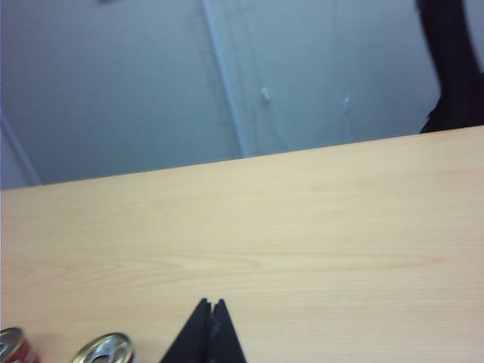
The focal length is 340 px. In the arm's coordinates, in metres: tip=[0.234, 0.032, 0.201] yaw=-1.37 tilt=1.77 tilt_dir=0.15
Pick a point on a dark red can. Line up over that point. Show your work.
Dark red can: at (16, 348)
Where the gripper would land: below the picture
Gap right in the picture: about -0.251 m
Gap up in the picture: about 0.171 m
Picture right, in the arm's axes = (cos(yaw), sin(yaw)) = (cos(-1.37), sin(-1.37)) = (0.199, -0.980)
Picture up, in the arm's axes = (-sin(yaw), cos(yaw)) = (0.980, 0.199)
Move = gap right * picture right + gap up * picture up = -0.251 * (0.199, -0.980) + 0.171 * (0.980, 0.199) = (0.118, 0.280) m
Target = tip + move = (0.234, 0.032) + (0.118, 0.280) = (0.352, 0.312) m
Distance to move = sqrt(0.118^2 + 0.280^2) = 0.304 m
Already lined up (within 0.02 m)? 0.304 >= 0.02, so no
